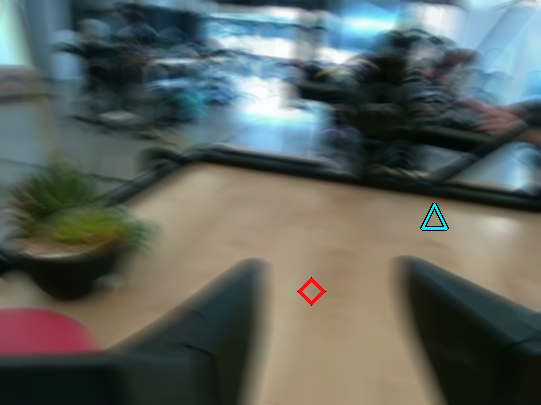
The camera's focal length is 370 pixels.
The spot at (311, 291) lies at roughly 39.2 centimeters from the camera.
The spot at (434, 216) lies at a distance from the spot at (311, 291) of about 33.8 centimeters.
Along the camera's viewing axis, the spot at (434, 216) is 61.7 centimeters out.
